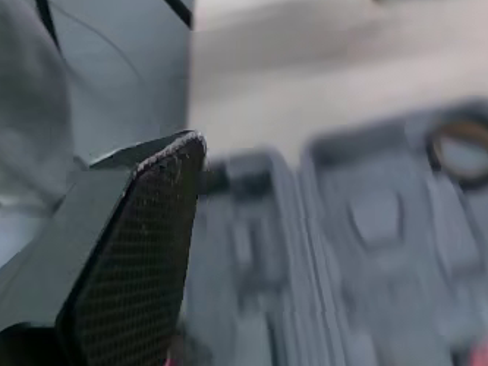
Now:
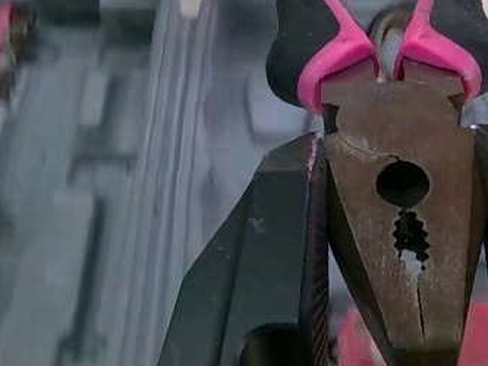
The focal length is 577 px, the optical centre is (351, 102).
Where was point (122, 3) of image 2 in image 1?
[243, 172]
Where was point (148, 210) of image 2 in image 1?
[308, 315]
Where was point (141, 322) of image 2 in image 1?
out of view
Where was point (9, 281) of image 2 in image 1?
out of view
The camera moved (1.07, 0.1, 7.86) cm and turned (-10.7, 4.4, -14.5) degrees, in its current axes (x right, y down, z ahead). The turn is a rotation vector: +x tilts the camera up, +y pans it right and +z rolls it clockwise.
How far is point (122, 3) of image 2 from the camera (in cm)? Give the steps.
Match in image 1: (243, 172)
Lens distortion: small
Without the rotation = (243, 172) rotated by (10.7, -4.4, 14.5) degrees = (196, 30)
Parallax in x = 196 - 122 = 74 px
Pixels from centre = 196 - 351 = -155 px
Depth = (focal length · move right - pixels from centre · move ahead) / parallax = (577 · 1.07 - (-155) · 7.86) / 74 = (617.39 - (-1218.3)) / 74 = 1835.69 / 74 = 24.8 cm
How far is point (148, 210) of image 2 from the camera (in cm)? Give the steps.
Match in image 1: (308, 315)
Lens distortion: small
Without the rotation = (308, 315) rotated by (10.7, -4.4, 14.5) degrees = (229, 180)
Parallax in x = 229 - 148 = 81 px
Pixels from centre = 229 - 351 = -122 px
Depth = (focal length · move right - pixels from centre · move ahead) / parallax = (577 · 1.07 - (-122) · 7.86) / 81 = (617.39 - (-958.92)) / 81 = 1576.31 / 81 = 19.5 cm
